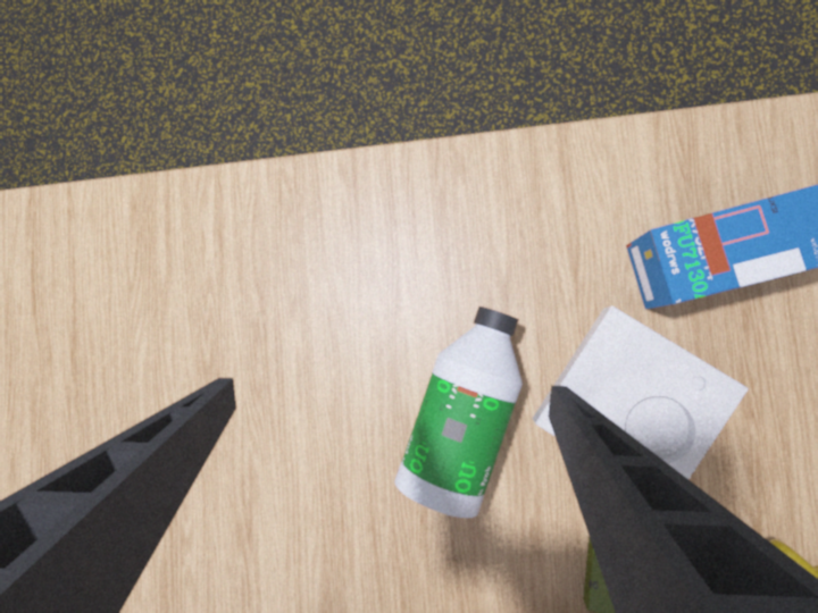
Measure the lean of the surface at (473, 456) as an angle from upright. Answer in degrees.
63 degrees.
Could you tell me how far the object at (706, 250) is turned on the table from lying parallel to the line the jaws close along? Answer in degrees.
16 degrees.
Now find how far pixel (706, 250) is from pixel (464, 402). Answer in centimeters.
18.2 cm.
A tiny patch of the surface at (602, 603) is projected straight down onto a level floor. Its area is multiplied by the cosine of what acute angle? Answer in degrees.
0 degrees.
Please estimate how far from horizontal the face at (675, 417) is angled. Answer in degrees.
0 degrees.
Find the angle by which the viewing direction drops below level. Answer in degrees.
82 degrees.
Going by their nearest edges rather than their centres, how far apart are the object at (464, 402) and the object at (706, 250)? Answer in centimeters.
9.4 cm.
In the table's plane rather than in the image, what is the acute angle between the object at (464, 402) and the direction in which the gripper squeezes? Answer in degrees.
72 degrees.
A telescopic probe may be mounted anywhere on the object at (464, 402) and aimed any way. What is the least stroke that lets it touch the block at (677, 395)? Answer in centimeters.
1.9 cm.
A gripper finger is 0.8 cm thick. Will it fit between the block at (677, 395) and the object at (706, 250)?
Yes.
